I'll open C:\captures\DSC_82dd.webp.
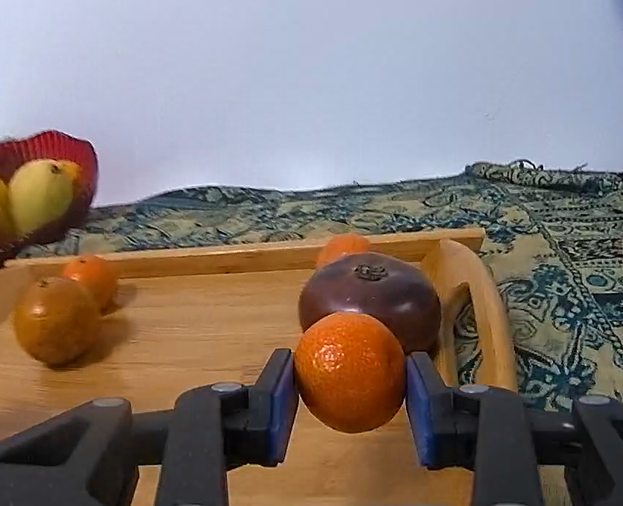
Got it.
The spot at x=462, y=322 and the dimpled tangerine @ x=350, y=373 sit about 15.4 cm from each other.
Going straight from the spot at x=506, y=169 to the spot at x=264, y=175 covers 32.3 cm.
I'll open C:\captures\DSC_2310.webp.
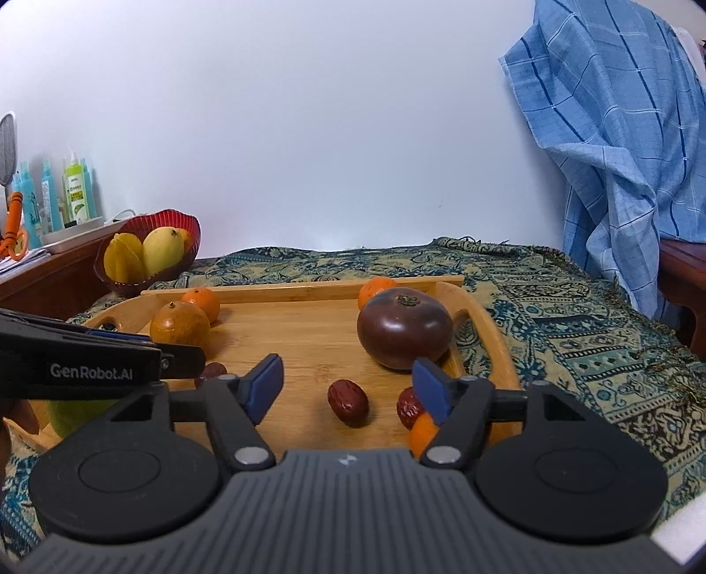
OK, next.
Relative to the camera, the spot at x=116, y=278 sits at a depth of 44.2 cm.
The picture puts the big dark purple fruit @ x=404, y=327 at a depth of 20.1 cm.
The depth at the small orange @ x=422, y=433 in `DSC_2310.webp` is 13.3 cm.
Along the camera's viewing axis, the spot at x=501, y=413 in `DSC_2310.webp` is 8.2 cm out.
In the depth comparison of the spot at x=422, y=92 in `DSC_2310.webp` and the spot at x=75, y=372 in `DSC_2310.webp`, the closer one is the spot at x=75, y=372 in `DSC_2310.webp`.
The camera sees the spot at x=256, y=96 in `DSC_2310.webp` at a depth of 59.7 cm.
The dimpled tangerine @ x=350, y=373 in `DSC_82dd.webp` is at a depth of 12.4 cm.
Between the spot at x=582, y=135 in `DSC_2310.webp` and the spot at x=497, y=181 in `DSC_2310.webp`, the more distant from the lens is the spot at x=497, y=181 in `DSC_2310.webp`.
